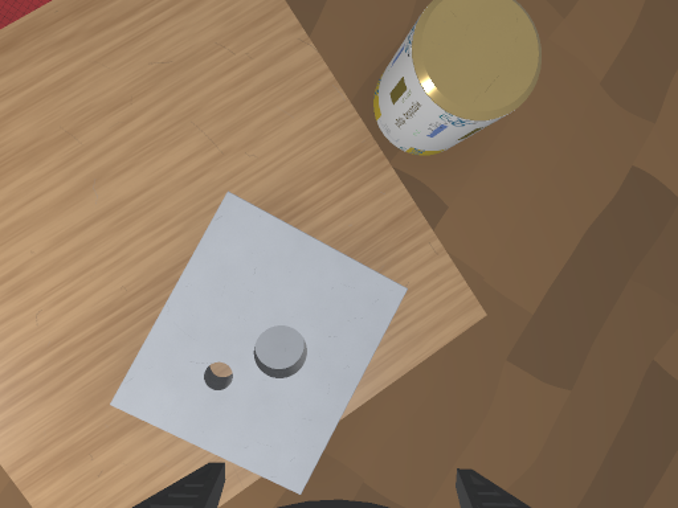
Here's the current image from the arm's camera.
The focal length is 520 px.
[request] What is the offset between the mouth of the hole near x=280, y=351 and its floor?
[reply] ~0.03 meters
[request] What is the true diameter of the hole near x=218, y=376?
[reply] ~0.02 meters
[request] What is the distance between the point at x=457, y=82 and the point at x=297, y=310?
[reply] ~0.17 meters
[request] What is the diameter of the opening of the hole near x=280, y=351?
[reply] ~0.03 meters
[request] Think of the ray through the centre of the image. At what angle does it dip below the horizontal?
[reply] ~82°
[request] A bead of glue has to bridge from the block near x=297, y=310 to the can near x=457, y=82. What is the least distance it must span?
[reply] ~0.09 meters
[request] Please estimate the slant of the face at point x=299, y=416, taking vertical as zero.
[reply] ~90°
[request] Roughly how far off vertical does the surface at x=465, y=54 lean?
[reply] ~90°
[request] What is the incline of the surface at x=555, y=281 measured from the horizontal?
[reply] ~0°
